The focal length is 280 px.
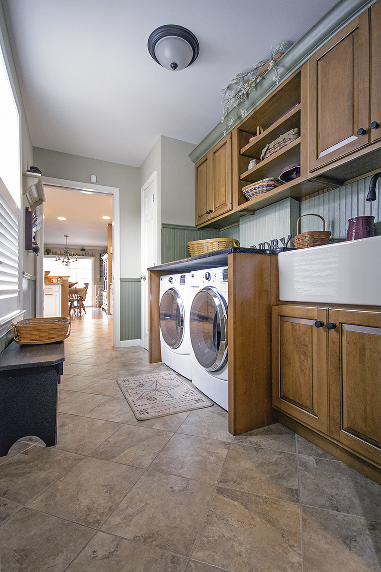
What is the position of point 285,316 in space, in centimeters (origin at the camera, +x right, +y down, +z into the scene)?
(50, 16, 145)

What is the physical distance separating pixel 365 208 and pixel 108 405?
2013mm

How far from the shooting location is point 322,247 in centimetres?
123

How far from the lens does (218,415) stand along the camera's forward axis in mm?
1664

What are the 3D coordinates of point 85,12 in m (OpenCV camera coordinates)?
(-0.61, -1.61, 1.63)

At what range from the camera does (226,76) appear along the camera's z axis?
7.12 feet

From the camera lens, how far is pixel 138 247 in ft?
12.4

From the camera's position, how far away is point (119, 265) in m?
3.66

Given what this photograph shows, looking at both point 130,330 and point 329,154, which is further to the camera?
point 130,330

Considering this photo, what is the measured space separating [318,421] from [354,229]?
961 millimetres

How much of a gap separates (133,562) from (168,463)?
45 centimetres

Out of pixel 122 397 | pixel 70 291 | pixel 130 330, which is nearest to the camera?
pixel 122 397

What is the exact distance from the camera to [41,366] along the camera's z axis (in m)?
1.28

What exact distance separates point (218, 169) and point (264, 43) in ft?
3.34

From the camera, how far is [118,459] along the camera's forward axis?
1243 millimetres

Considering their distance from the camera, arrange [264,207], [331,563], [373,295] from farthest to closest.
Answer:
1. [264,207]
2. [373,295]
3. [331,563]

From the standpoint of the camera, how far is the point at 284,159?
208 centimetres

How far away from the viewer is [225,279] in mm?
1640

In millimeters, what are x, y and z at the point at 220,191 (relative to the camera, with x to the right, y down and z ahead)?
(289, -919, 2693)

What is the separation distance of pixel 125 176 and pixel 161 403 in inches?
120

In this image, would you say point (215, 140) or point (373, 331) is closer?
point (373, 331)

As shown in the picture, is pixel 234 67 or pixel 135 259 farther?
pixel 135 259

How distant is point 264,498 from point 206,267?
5.68ft
